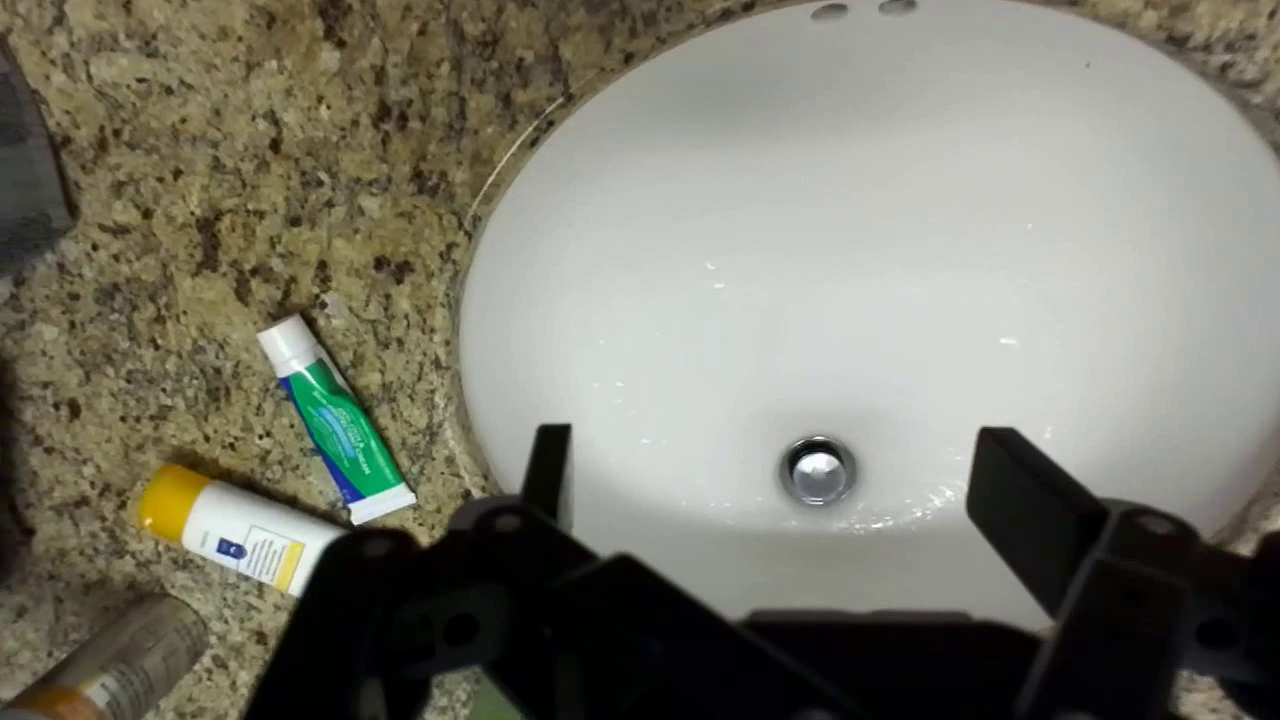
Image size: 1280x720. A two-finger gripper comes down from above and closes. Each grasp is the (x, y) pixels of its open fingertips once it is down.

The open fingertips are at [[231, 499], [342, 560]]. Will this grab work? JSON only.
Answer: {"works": false, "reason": "finger_hits_object"}

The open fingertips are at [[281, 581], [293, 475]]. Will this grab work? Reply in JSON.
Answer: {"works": true}

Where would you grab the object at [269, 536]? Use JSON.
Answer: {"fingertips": [[294, 587], [342, 500]]}

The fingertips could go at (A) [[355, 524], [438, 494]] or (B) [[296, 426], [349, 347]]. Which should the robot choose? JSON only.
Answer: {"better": "B", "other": "slips"}

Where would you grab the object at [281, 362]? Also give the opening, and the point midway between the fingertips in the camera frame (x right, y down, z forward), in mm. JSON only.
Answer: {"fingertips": [[303, 436], [387, 402]], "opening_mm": 54, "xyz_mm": [-160, 30, 393]}

